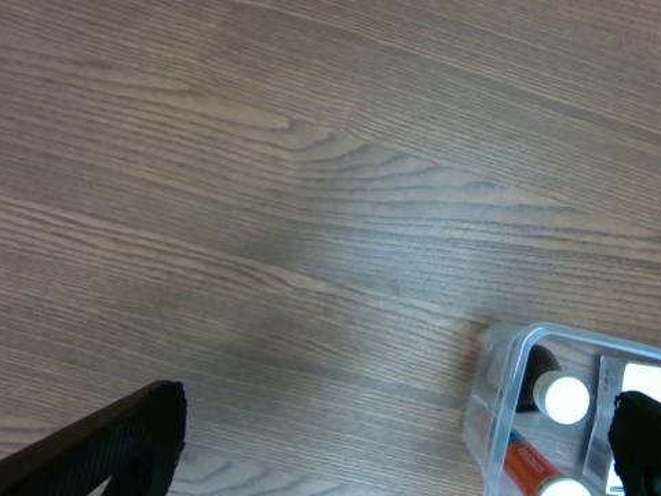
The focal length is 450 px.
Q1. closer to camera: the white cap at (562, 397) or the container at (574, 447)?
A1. white cap

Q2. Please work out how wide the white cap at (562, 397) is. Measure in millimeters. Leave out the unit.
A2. 35

